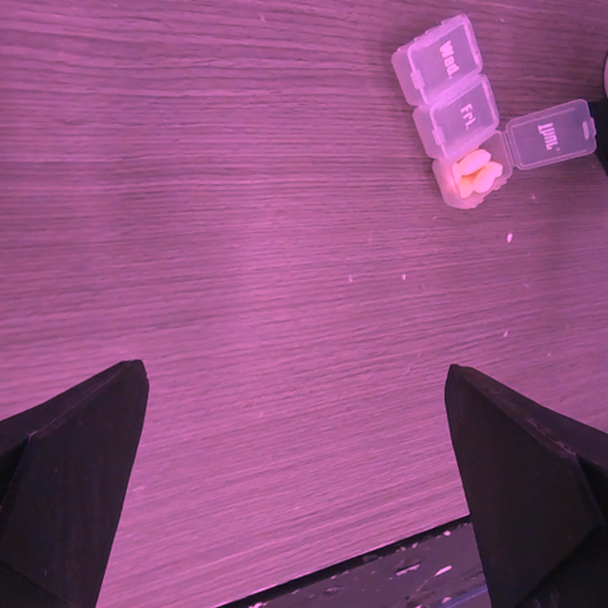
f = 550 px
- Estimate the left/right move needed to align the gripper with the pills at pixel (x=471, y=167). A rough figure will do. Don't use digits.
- four inches to the right
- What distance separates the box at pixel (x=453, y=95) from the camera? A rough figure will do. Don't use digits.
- ten inches
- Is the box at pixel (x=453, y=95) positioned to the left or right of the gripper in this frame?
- right
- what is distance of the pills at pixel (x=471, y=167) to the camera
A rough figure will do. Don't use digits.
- eleven inches
